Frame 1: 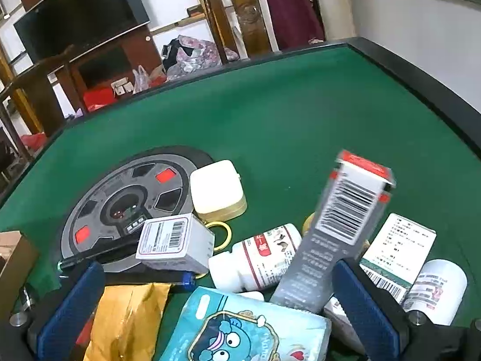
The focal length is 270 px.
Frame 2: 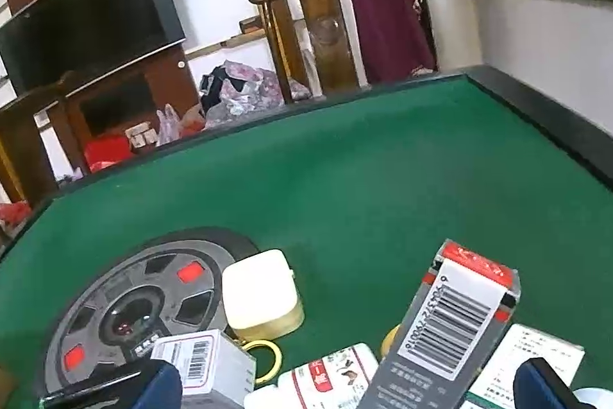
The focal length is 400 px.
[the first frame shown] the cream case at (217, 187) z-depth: 24.3cm
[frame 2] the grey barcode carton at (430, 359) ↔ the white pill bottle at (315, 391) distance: 6.3cm
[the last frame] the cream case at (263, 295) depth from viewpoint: 23.5cm
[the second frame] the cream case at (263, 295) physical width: 4.6cm
